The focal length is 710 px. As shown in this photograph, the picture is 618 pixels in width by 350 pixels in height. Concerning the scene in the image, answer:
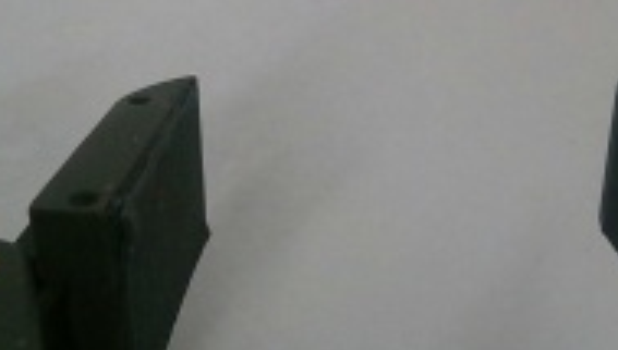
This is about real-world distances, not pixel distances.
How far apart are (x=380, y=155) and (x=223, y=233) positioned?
4.3 cm

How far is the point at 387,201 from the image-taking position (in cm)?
16.3

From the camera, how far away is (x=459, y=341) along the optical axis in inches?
6.17

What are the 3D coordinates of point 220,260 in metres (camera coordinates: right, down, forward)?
(-0.017, 0.017, 0.144)

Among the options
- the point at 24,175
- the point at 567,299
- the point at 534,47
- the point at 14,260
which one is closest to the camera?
the point at 14,260

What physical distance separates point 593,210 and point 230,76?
0.330 ft

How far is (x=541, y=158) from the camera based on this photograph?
185mm

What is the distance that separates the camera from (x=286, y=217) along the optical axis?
152mm

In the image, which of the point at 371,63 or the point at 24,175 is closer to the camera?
the point at 24,175

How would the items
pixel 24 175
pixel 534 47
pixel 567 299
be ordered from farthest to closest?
pixel 534 47, pixel 567 299, pixel 24 175

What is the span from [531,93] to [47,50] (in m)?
0.124

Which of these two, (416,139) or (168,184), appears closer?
(168,184)

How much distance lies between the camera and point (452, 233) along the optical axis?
166mm

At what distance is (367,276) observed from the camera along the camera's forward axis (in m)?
0.154

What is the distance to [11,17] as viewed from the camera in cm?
14.6

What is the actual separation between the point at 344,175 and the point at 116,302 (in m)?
0.095

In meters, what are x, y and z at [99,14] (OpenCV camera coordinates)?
(-0.045, -0.035, 0.153)

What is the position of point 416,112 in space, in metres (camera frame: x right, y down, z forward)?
(0.027, -0.016, 0.175)

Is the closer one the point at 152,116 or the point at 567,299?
the point at 152,116

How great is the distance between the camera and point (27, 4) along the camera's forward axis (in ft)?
0.487

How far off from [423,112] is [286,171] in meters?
0.042

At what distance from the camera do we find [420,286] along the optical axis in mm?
158
